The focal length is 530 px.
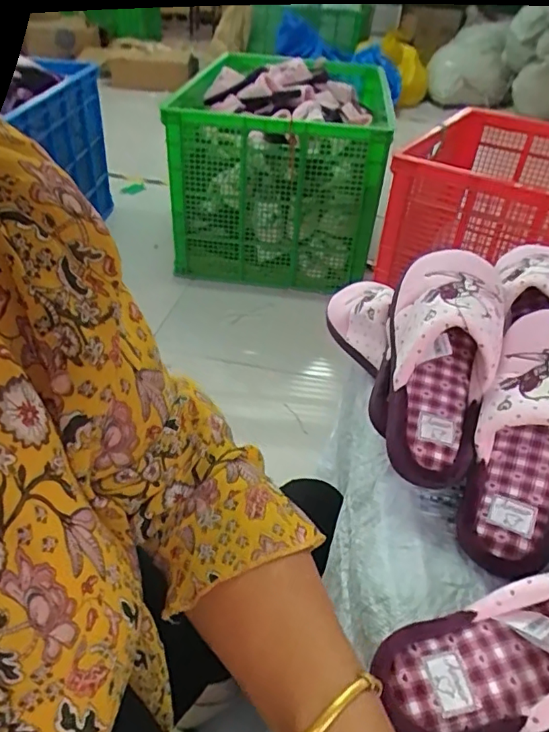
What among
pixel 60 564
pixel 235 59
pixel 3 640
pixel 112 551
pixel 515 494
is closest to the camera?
pixel 3 640

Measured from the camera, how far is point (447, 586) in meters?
0.42

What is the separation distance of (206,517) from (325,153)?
1281 millimetres

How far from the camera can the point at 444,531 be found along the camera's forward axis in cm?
46.0

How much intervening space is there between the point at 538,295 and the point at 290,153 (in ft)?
3.19

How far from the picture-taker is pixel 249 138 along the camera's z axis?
1399mm

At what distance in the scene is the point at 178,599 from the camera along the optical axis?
31.7 centimetres

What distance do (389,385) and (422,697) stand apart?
0.819ft

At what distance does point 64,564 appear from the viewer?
0.24 metres

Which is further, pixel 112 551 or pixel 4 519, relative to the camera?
pixel 112 551

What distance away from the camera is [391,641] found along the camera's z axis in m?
0.36

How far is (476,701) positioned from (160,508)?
23.2 centimetres

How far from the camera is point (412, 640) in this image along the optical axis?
1.176 feet

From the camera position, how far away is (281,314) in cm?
164.0

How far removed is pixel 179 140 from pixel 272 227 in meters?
0.35

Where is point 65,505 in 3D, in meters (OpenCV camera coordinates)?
(-0.094, 0.063, 0.240)

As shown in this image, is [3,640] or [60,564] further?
[60,564]

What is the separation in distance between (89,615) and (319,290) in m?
1.44

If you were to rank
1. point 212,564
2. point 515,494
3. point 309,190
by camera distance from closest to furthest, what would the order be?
point 212,564
point 515,494
point 309,190

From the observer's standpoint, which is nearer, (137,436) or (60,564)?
(60,564)

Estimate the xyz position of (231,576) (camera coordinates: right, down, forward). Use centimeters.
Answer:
(-2.4, 11.7, 29.5)

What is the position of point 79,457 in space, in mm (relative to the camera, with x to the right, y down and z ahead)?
(-93, 44, 254)

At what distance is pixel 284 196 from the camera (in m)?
1.50
